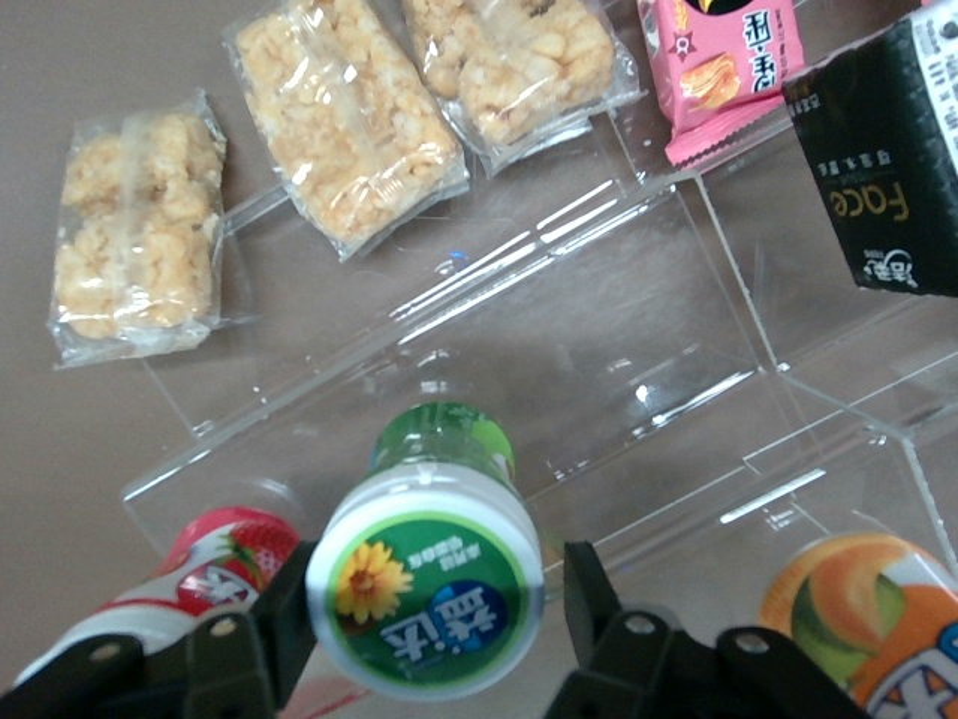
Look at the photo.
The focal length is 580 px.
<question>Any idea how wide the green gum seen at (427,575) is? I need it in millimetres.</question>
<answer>about 53 millimetres</answer>
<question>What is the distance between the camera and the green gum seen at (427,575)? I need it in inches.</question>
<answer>about 5.1 inches</answer>
